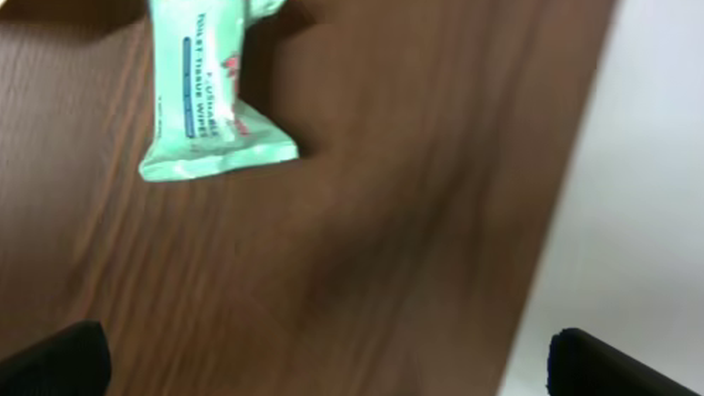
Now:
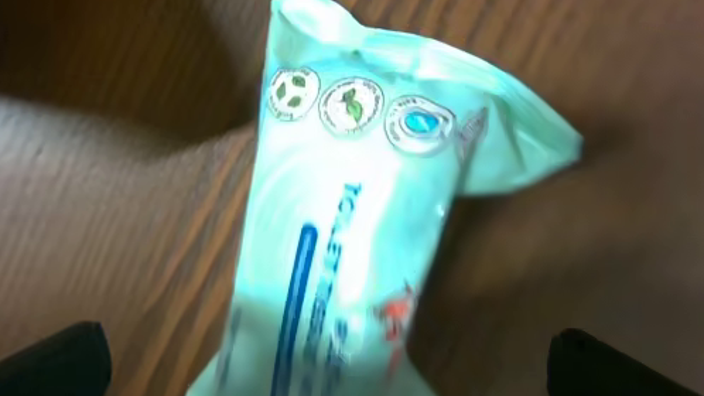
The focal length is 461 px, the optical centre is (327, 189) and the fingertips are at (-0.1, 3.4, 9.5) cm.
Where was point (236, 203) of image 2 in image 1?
[145, 62]
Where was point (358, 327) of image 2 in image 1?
[216, 72]
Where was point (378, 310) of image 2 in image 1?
[223, 63]
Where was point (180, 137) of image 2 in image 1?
[105, 28]
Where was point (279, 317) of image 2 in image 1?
[181, 82]
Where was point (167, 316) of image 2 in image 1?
[115, 138]
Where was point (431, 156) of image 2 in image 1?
out of view
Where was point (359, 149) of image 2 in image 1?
out of view
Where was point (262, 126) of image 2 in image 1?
[153, 2]
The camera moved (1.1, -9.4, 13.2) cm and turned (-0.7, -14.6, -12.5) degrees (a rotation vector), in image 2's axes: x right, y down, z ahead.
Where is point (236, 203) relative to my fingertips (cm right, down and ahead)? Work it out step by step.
In image 1: (145, 62)
Lens distortion: small
Corrected for the turn = (145, 62) rotated by (0.7, 14.6, 12.5) degrees = (300, 41)
Shift in y = 41 − 203 = -162 px
Pixels from centre = 41 − 189 = -148 px
Depth = (focal length × move down − pixels from centre × move ahead) ÷ shift = (461 × (-9.4) − (-148) × 13.2) ÷ (-162) = (-4333.4 − (-1953.6)) ÷ (-162) = -2379.8 ÷ (-162) = 14.7 cm
Right of the camera = (x − centre x) × depth ÷ focal length = (236 − 327) × 14.7 ÷ 461 = -2.9 cm
Down from the camera = (y − centre y) × depth ÷ focal length = (203 − 189) × 14.7 ÷ 461 = 0.4 cm
Offset = (right, down, depth) − fingertips = (-2.9, 0.4, 14.7) − (-0.1, 3.4, 9.5) = (-2.8, -3.0, 5.2) cm
Between the fingers? no
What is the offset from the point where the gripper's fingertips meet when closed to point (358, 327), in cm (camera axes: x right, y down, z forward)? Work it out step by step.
In image 1: (216, 72)
Lens distortion: small
Corrected for the turn = (216, 72) rotated by (0.7, 14.6, 12.5) degrees = (362, 60)
Shift in y = 60 − 327 = -267 px
Pixels from centre = 60 − 189 = -129 px
Depth = (focal length × move down − pixels from centre × move ahead) ÷ shift = (461 × (-9.4) − (-129) × 13.2) ÷ (-267) = (-4333.4 − (-1702.8)) ÷ (-267) = -2630.6 ÷ (-267) = 9.9 cm
Right of the camera = (x − centre x) × depth ÷ focal length = (358 − 327) × 9.9 ÷ 461 = 0.7 cm
Down from the camera = (y − centre y) × depth ÷ focal length = (327 − 189) × 9.9 ÷ 461 = 3.0 cm
Offset = (right, down, depth) − fingertips = (0.7, 3.0, 9.9) − (-0.1, 3.4, 9.5) = (0.8, -0.4, 0.4) cm
Between the fingers? yes
